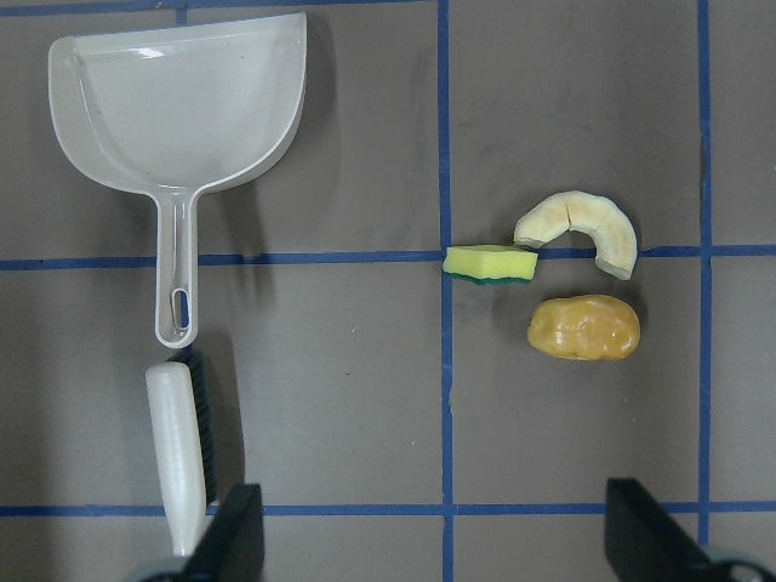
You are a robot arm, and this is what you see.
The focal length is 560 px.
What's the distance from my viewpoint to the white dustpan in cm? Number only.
52.3

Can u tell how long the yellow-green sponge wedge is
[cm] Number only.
8.2

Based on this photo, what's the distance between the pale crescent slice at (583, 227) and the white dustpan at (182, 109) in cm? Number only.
38.2

